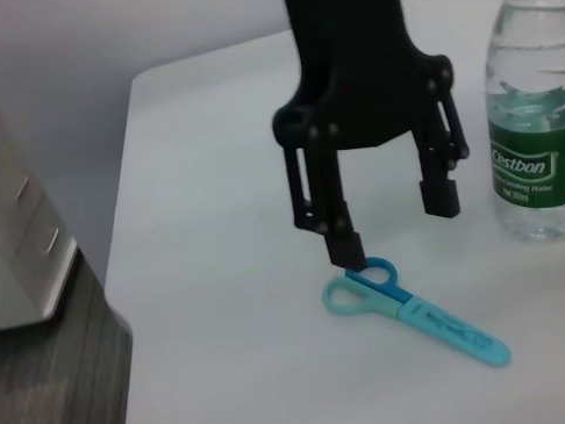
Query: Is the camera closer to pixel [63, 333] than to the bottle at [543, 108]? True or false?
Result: false
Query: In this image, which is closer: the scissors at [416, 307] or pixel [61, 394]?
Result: the scissors at [416, 307]
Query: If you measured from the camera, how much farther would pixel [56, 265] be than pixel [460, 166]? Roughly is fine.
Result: approx. 129 cm
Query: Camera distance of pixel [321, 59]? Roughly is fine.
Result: approx. 30 cm
